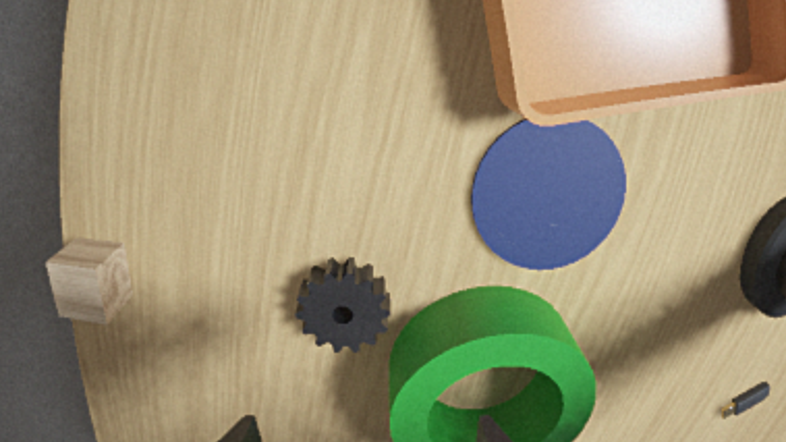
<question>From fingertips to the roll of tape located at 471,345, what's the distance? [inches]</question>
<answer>3.8 inches</answer>
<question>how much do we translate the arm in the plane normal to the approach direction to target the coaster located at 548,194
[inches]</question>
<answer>3.5 inches right and 1.2 inches up</answer>
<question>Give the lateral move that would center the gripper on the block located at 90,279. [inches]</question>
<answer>6.0 inches left</answer>
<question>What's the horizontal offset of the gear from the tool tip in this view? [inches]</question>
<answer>0.6 inches left</answer>
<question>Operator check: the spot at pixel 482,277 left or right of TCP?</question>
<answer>right</answer>
